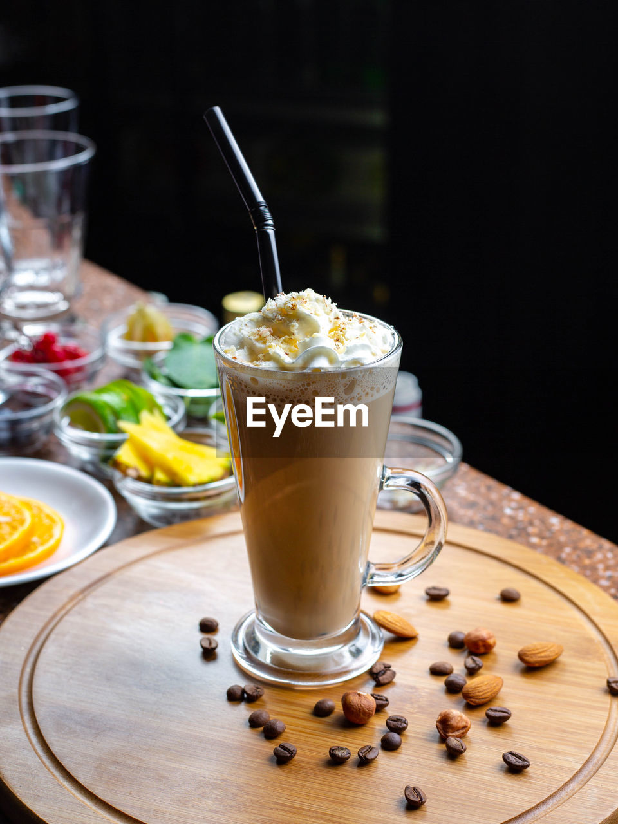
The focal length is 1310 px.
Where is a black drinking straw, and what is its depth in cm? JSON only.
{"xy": [250, 199], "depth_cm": 58.5}
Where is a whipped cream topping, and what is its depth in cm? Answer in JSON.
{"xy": [306, 335], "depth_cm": 56.1}
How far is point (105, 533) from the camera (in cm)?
68.7
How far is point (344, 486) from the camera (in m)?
0.574
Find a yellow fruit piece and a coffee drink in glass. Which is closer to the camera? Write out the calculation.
Yellow fruit piece: pixel (176, 455), depth ≈ 72.0 cm
Coffee drink in glass: pixel (313, 484), depth ≈ 56.9 cm
Compare the depths: 56.9 < 72.0
Closer: coffee drink in glass
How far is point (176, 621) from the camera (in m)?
0.622
